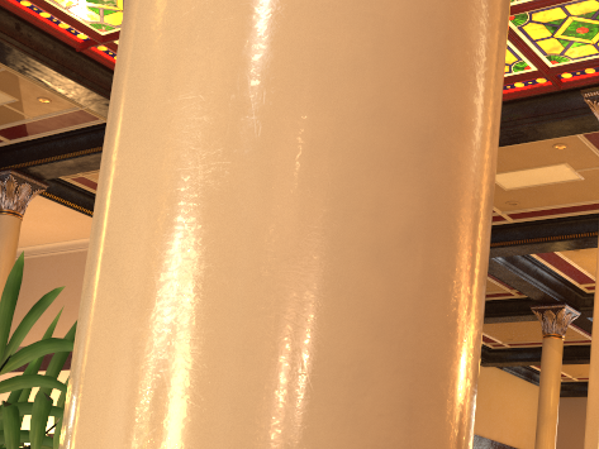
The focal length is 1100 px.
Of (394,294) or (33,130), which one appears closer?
(394,294)

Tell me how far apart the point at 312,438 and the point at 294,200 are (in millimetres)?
176

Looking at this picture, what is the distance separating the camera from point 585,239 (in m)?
15.3

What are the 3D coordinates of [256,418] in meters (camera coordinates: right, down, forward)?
(-0.03, 0.14, 0.77)

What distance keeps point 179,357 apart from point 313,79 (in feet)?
0.76

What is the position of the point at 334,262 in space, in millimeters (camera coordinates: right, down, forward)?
(27, 29, 810)

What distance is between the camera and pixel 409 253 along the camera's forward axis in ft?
2.74

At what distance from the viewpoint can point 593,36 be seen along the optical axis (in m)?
10.6

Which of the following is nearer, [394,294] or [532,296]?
[394,294]

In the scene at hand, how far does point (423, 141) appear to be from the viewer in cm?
86

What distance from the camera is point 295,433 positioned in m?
0.77

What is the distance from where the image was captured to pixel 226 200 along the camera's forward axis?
2.71 ft

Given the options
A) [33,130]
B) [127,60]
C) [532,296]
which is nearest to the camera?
[127,60]

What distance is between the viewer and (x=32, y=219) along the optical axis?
1850 centimetres

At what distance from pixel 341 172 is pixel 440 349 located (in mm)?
156

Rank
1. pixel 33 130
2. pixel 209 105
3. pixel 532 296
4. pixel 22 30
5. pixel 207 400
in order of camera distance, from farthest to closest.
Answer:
pixel 532 296, pixel 33 130, pixel 22 30, pixel 209 105, pixel 207 400

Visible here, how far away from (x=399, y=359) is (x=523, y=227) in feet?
50.2

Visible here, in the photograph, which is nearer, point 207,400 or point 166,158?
point 207,400

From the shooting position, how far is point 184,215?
836 mm

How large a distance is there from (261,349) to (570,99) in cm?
1130

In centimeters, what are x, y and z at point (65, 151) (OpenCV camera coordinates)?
(-299, -90, 1435)

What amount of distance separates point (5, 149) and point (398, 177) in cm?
1469

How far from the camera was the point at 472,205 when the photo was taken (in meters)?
0.90
